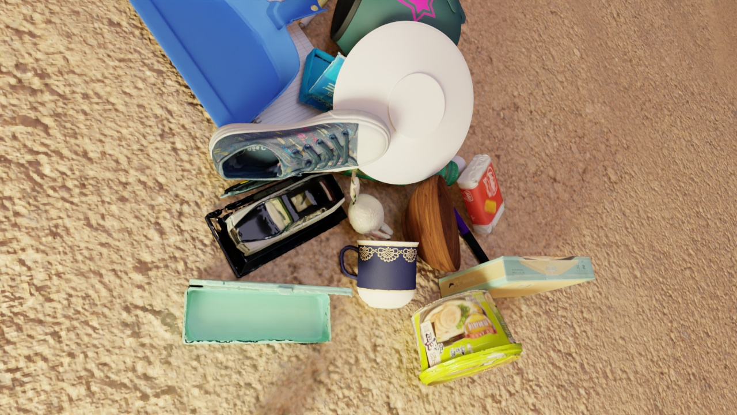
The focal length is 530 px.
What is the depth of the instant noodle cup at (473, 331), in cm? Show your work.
Endpoints: (419, 378), (521, 344)
Physical span ≈ 15.0 cm
Span in the image = sqrt((521 - 419)^2 + (378 - 344)^2) = 108 px
Depth = focal length * physical span / span in the image = 530 * 15.0 / 108 = 73.6 cm
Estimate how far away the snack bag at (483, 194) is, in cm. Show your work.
Endpoints: (470, 161), (491, 231)
Physical span ≈ 12.2 cm
Span in the image = sqrt((491 - 470)^2 + (231 - 161)^2) = 73 px
Depth = focal length * physical span / span in the image = 530 * 12.2 / 73 = 88.6 cm
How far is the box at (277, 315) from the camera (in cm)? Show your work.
Endpoints: (188, 286), (351, 295)
Physical span ≈ 19.4 cm
Span in the image = sqrt((351 - 188)^2 + (295 - 286)^2) = 163 px
Depth = focal length * physical span / span in the image = 530 * 19.4 / 163 = 63.1 cm
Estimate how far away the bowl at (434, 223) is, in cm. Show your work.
Endpoints: (434, 175), (453, 272)
Physical span ≈ 15.0 cm
Span in the image = sqrt((453 - 434)^2 + (272 - 175)^2) = 99 px
Depth = focal length * physical span / span in the image = 530 * 15.0 / 99 = 80.3 cm
